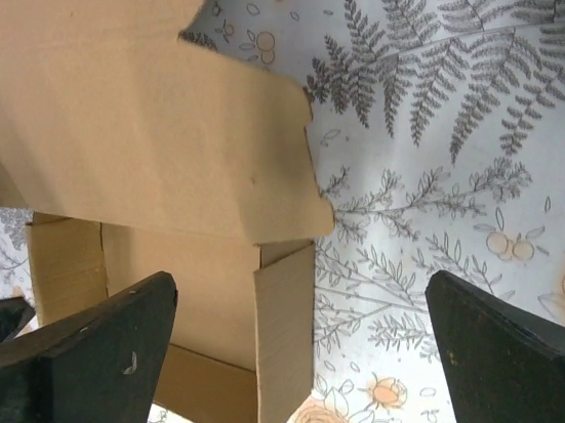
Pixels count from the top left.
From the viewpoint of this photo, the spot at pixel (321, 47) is 21.4 centimeters away.
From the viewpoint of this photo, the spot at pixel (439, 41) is 18.5 centimeters away.
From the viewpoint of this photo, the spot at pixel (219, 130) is 16.0 centimeters away.
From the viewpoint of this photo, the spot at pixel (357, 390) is 23.7 centimeters away.
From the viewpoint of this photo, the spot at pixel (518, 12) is 16.8 centimeters away.
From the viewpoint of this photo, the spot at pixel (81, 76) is 18.4 centimeters away.
